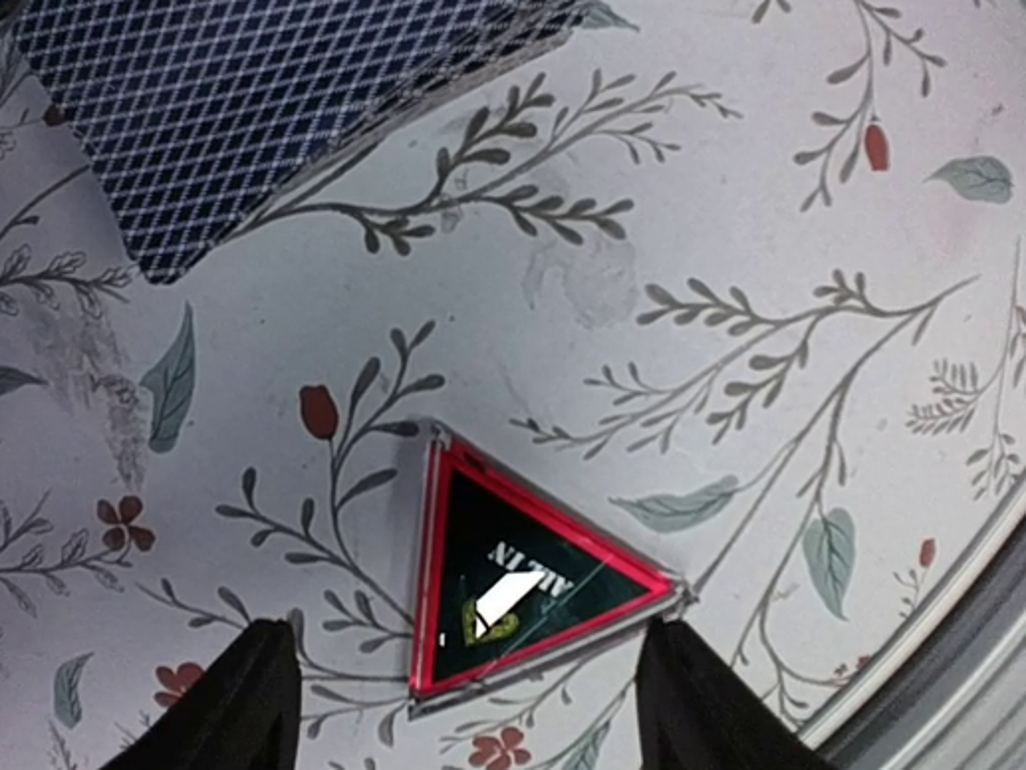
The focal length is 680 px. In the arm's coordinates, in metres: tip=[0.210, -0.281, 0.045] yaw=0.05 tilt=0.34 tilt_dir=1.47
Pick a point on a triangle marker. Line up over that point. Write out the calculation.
Triangle marker: at (526, 586)
Where the gripper would land: (459, 548)
Offset right in the image ≈ 0.015 m
Offset up in the image ≈ -0.010 m
Image right, in the arm's axes = (cos(yaw), sin(yaw)) = (cos(0.05), sin(0.05)) = (0.999, 0.050)
Image up, in the arm's axes = (-sin(yaw), cos(yaw)) = (-0.050, 0.999)
Move = offset right × image right + offset up × image up = 0.015 × (0.999, 0.050) + (-0.010) × (-0.050, 0.999) = (0.015, -0.009) m
Goal = tip + move = (0.210, -0.281) + (0.015, -0.009) = (0.225, -0.290) m
Distance to move = √(0.015² + (-0.009)²) = 0.017 m
Already lined up (within 0.02 m)? 0.017 < 0.02, so yes
